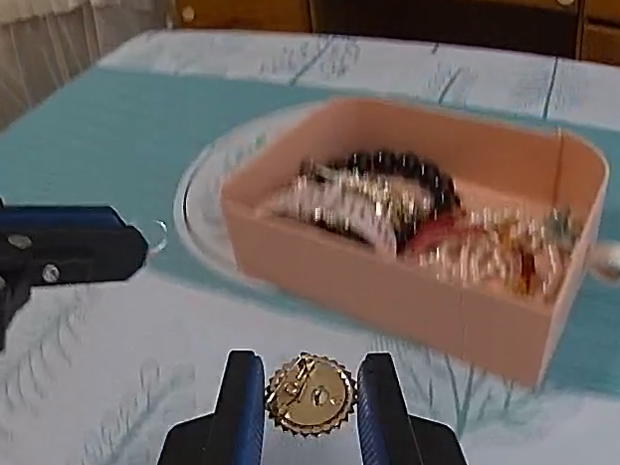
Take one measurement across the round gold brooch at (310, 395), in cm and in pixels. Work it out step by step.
Real size ≈ 1.8 cm
Opposite edges: (303, 437), (317, 355)
Apparent size = √((317 − 303)² + (437 − 355)²) = 83 px
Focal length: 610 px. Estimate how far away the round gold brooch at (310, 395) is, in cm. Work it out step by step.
Depth = focal length × real size / apparent size = 610 × 1.8 / 83 = 13.2 cm
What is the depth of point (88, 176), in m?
0.415
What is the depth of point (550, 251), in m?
0.281
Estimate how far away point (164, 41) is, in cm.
62.4
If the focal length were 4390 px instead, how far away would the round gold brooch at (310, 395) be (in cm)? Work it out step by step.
Depth = focal length × real size / apparent size = 4390 × 1.8 / 83 = 95.2 cm
